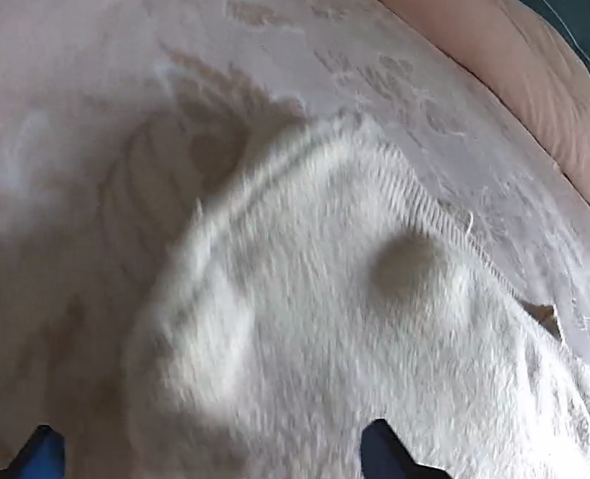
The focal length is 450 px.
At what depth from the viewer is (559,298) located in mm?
478

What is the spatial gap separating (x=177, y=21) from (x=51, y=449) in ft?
0.939

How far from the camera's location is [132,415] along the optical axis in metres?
0.128

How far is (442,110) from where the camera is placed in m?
0.526

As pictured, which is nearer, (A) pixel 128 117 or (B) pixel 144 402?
(B) pixel 144 402

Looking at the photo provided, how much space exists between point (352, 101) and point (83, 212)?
0.264 meters

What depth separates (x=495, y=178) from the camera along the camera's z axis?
51.7 centimetres

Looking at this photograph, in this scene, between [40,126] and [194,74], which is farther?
[194,74]

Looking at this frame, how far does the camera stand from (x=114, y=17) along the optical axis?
244 mm

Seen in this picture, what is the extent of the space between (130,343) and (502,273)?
1.105 ft

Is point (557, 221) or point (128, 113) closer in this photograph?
point (128, 113)

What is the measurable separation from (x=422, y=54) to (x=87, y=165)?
60.9cm

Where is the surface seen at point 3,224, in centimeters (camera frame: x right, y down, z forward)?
(-10.3, -0.9, 13.6)

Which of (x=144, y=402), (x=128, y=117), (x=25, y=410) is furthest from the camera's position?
(x=128, y=117)

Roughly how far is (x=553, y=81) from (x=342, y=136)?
949 mm

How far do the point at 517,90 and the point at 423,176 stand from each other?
69.5cm

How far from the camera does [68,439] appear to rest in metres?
0.113

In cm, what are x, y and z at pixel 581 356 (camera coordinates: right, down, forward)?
(36.1, 12.2, 45.5)

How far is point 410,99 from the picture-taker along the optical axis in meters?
0.470

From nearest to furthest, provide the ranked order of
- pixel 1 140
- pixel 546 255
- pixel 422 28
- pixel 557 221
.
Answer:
1. pixel 1 140
2. pixel 546 255
3. pixel 557 221
4. pixel 422 28

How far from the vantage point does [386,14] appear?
0.672 m

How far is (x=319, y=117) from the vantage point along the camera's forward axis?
1.019 feet

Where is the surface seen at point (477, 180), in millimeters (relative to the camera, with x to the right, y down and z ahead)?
(203, -69, 464)
